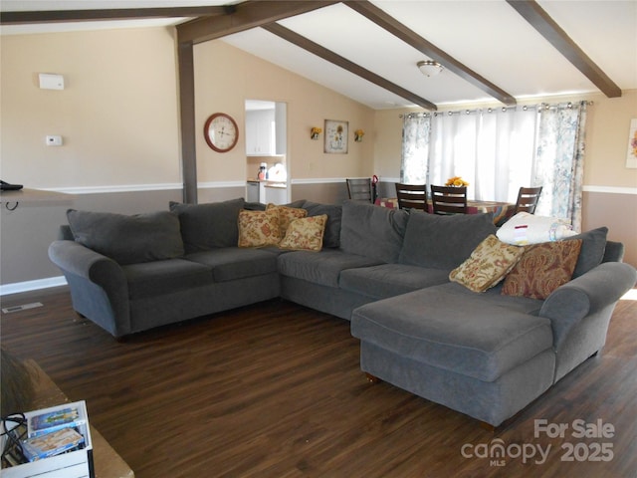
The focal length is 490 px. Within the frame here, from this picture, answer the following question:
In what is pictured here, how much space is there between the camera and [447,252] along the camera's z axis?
3.75 m

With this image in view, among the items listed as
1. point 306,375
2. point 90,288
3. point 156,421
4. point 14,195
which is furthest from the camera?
point 90,288

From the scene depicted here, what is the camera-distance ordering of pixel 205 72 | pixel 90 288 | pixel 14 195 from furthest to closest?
pixel 205 72 > pixel 90 288 > pixel 14 195

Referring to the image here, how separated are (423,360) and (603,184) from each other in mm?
4782

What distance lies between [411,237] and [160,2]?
2.97m

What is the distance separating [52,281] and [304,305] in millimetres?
2715

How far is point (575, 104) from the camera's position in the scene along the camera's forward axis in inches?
240

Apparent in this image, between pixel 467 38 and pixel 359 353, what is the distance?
3.47 m

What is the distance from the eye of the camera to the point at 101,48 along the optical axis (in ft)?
16.9

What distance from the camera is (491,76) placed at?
6004 mm

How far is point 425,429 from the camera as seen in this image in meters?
2.46

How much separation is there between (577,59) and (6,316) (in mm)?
5724

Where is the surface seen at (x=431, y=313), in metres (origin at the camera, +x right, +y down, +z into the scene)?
(0.62, 0.41, 2.69)

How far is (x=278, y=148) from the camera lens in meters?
7.49

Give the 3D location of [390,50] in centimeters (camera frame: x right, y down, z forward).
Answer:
(84, -221, 574)

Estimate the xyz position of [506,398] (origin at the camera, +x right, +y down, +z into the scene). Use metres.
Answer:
(0.91, 0.77, 2.37)

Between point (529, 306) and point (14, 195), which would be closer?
point (14, 195)

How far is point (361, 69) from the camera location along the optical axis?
6.58 meters

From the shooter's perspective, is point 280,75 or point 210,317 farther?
point 280,75

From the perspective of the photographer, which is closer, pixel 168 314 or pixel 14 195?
pixel 14 195

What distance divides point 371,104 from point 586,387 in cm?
626

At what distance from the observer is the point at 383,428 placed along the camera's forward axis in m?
2.46

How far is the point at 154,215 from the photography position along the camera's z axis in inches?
165
